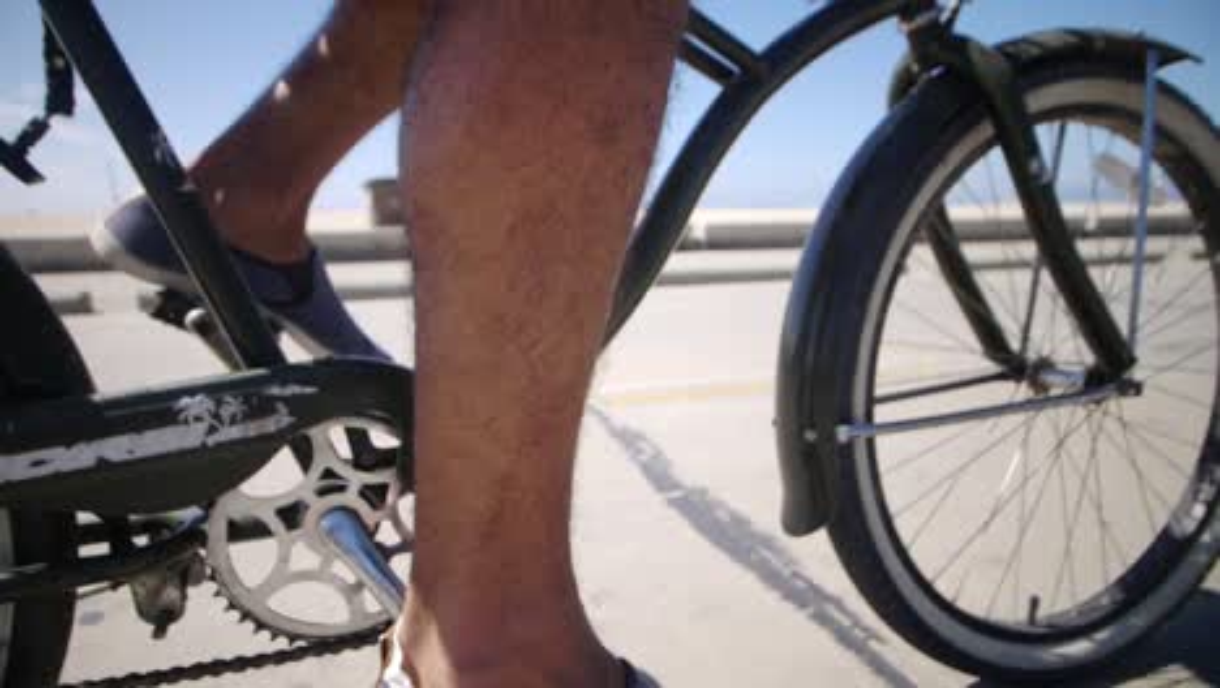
Q: What depth does the camera see the spot at pixel (566, 196) at?
(A) 28.5 in
(B) 19.4 in
A: B
Q: Okay, the chainring @ (295, 540) versus the spot at pixel (525, 115): which one's closer to the camera?
(A) the spot at pixel (525, 115)
(B) the chainring @ (295, 540)
A: A
Q: How much distance separates the camera from the spot at pixel (82, 475)?
(A) 90.1 in
(B) 22.1 in
(C) 44.6 in
A: B
Q: Work out how far the spot at pixel (82, 475) is from the chainring @ (295, 540).
(A) 28.9 in
(B) 10.1 in
(C) 6.0 in
(D) 17.1 in
A: C
Q: How far off is the spot at pixel (559, 261) from the spot at pixel (566, 196)?
(A) 0.7 in
(B) 1.5 in
A: B
